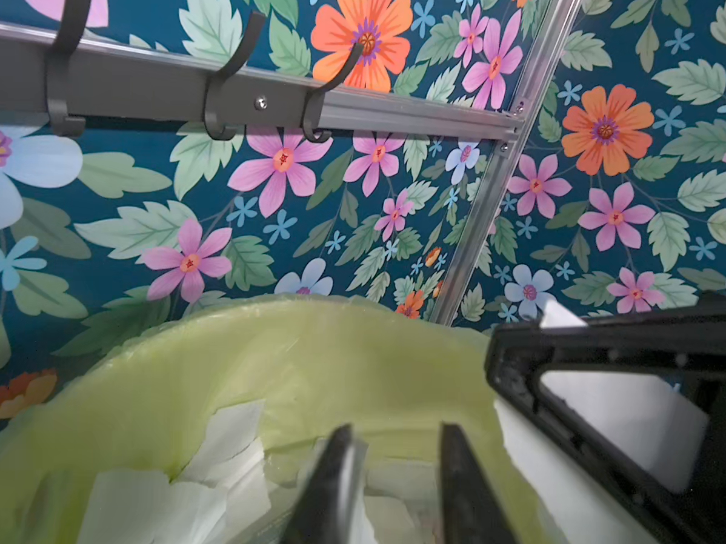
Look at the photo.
L/R of the torn sheet at (614,416) w.r.t. gripper:
right
lateral correction for the green liner at (280,352):
left: 78mm
